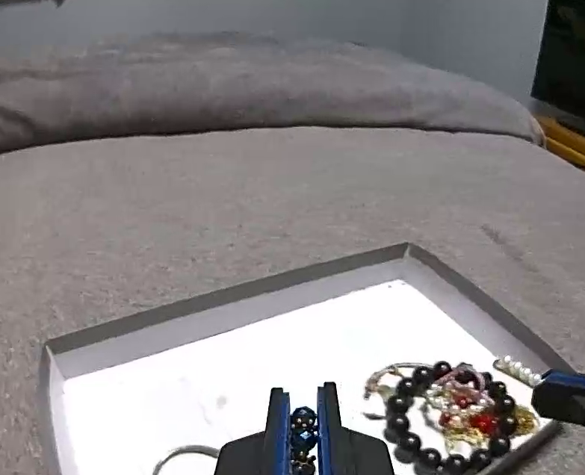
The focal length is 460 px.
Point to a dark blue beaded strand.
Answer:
(301, 453)

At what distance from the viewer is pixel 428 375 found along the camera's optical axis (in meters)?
0.270

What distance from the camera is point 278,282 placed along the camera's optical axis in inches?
12.76

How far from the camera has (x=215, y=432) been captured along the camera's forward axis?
0.796ft

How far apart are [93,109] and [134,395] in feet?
1.757

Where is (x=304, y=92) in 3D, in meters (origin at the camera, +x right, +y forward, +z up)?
(0.019, 0.763, 0.250)

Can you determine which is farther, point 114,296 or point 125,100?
point 125,100

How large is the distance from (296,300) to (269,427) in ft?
0.789

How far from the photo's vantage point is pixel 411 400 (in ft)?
0.867

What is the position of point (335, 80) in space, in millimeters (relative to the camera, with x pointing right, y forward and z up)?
(76, 797, 286)

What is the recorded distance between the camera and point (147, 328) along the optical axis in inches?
11.18

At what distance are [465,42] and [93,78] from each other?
1928mm

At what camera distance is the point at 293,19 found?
2164 mm

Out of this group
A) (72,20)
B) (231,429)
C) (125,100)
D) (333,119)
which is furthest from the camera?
(72,20)

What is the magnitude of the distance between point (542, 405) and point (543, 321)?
0.208 metres

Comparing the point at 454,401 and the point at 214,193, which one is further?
the point at 214,193

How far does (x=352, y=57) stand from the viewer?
39.74 inches

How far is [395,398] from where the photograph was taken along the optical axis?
25.6 centimetres
